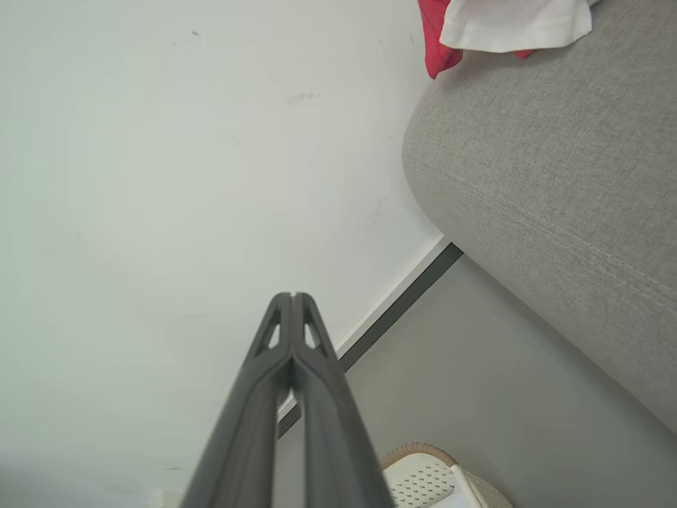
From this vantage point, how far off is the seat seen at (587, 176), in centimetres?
21.2
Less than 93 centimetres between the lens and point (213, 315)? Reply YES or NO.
YES
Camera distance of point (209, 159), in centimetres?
52.5
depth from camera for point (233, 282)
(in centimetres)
62.4
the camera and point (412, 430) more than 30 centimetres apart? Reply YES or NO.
YES
